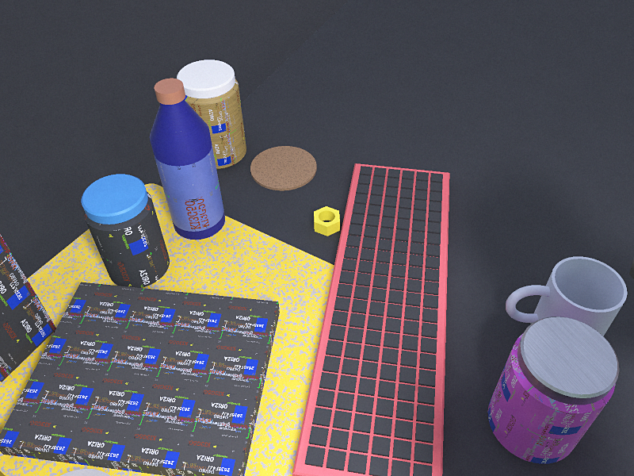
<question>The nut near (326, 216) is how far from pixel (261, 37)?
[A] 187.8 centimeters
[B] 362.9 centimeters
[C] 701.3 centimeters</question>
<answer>A</answer>
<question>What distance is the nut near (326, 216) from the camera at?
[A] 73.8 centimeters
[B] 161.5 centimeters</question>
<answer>A</answer>
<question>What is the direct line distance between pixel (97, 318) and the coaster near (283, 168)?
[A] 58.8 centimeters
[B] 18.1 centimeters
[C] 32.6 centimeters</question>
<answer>C</answer>
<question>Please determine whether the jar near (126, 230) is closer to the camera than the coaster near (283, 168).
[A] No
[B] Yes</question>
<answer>B</answer>
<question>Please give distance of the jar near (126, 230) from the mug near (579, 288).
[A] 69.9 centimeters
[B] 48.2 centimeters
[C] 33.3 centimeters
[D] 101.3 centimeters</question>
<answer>B</answer>
